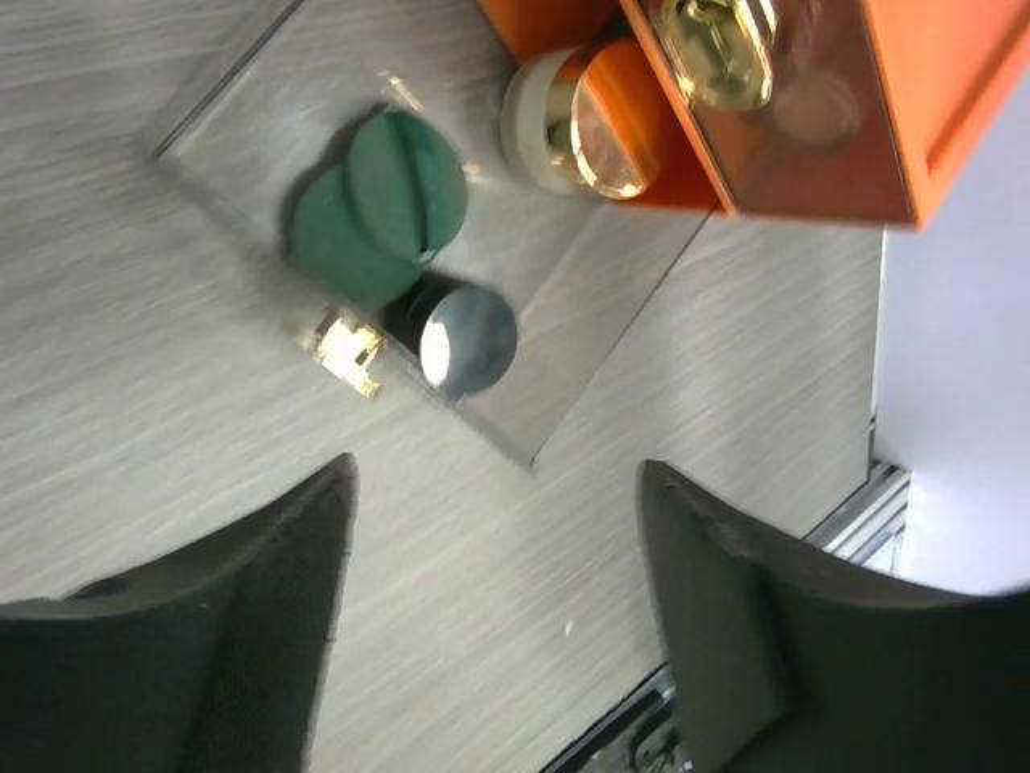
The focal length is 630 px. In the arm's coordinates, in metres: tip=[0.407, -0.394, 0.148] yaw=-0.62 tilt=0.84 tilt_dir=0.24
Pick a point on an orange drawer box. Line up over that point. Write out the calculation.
Orange drawer box: at (821, 108)
Spot straight below the gripper: (315, 364)
Error right in the picture ≈ 0.114 m
Error up in the picture ≈ 0.089 m
Picture right, in the arm's axes = (cos(yaw), sin(yaw)) = (cos(-0.62), sin(-0.62)) = (0.814, -0.581)
Picture up, in the arm's axes = (-sin(yaw), cos(yaw)) = (0.581, 0.814)
Move = error right · picture right + error up · picture up = 0.114 · (0.814, -0.581) + 0.089 · (0.581, 0.814) = (0.145, 0.006) m
Target = tip + move = (0.407, -0.394) + (0.145, 0.006) = (0.552, -0.388) m
Distance to move = √(0.145² + 0.006²) = 0.145 m
Already lined up (within 0.02 m)? 0.145 ≥ 0.02, so no
